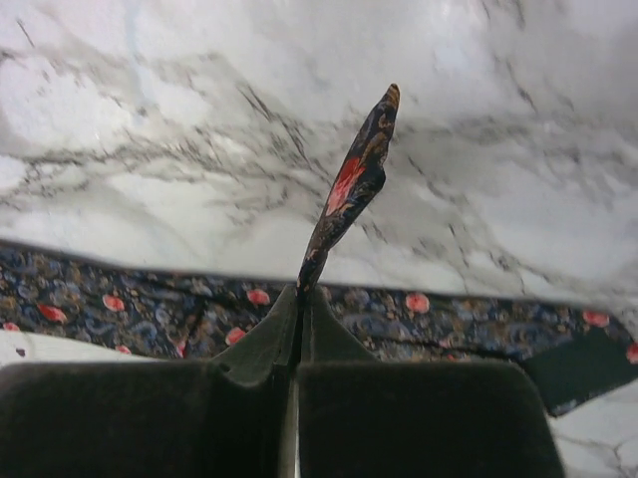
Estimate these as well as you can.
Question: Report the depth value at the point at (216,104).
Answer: Approximately 17.1 cm.

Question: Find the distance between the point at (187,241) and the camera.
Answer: Approximately 21.3 cm.

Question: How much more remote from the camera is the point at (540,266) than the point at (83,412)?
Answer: Approximately 15.8 cm.

